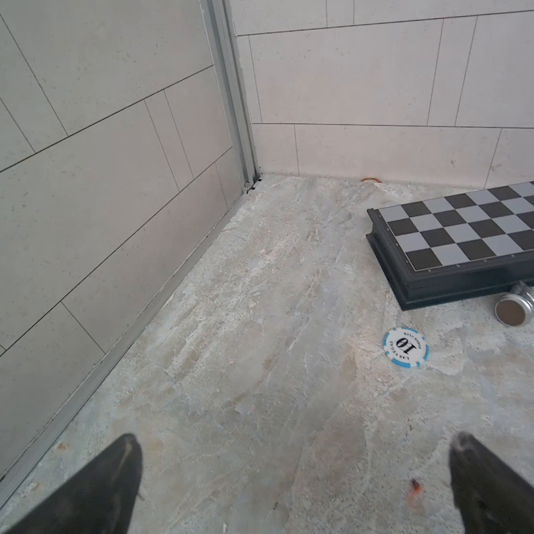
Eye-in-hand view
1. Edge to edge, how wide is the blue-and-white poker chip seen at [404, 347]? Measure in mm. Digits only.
41
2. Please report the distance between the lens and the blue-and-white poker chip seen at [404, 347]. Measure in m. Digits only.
0.294
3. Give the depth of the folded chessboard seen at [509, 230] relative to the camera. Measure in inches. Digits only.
13.3
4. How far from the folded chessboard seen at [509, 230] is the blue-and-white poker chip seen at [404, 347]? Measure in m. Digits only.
0.171
